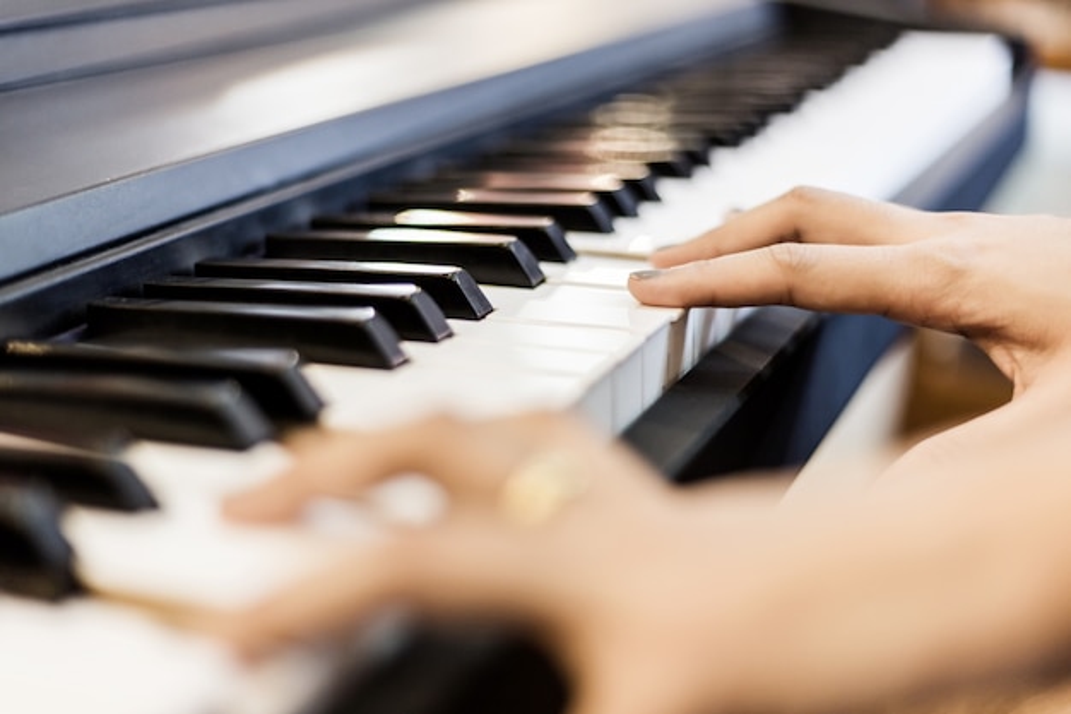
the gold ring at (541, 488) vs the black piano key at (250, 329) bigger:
The black piano key.
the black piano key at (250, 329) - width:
0.5 inches.
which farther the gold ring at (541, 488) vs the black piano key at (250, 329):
The black piano key.
